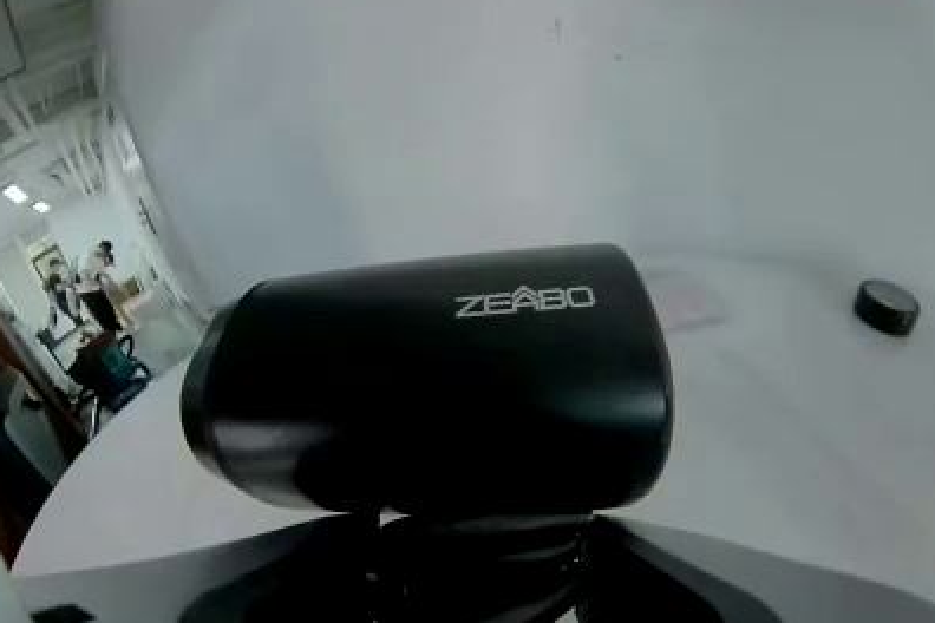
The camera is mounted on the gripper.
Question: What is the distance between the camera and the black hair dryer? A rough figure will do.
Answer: around 8 centimetres

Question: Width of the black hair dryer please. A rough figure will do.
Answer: around 7 centimetres

